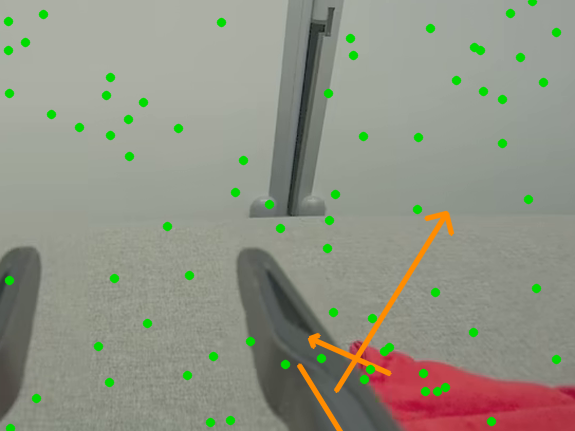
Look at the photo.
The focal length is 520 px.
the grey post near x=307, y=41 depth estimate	71.4 cm
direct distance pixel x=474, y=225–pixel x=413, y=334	19.3 cm
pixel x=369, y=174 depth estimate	81.6 cm
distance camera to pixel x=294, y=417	8.1 cm
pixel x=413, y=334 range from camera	33.5 cm
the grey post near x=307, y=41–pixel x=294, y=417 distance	68.6 cm
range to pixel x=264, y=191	79.3 cm
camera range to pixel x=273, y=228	45.8 cm
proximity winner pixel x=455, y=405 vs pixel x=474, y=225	Pixel x=455, y=405
